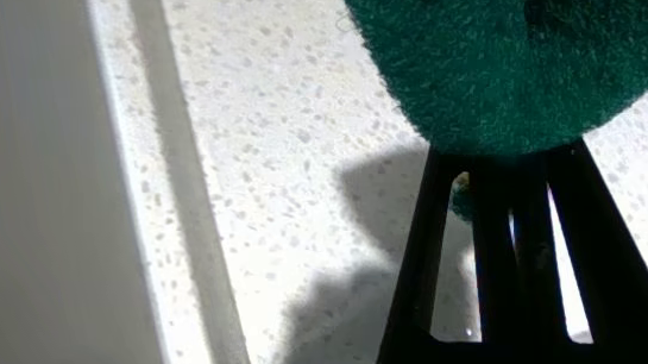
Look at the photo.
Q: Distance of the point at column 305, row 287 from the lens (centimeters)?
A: In camera coordinates, the point at column 305, row 287 has a depth of 31.6 centimeters.
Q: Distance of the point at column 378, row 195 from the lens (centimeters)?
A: In camera coordinates, the point at column 378, row 195 has a depth of 31.8 centimeters.
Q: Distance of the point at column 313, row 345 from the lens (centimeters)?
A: In camera coordinates, the point at column 313, row 345 has a depth of 31.0 centimeters.
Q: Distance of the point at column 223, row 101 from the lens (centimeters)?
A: In camera coordinates, the point at column 223, row 101 has a depth of 34.0 centimeters.
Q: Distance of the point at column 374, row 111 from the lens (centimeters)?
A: In camera coordinates, the point at column 374, row 111 has a depth of 32.7 centimeters.
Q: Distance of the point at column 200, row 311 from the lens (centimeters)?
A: In camera coordinates, the point at column 200, row 311 has a depth of 28.6 centimeters.
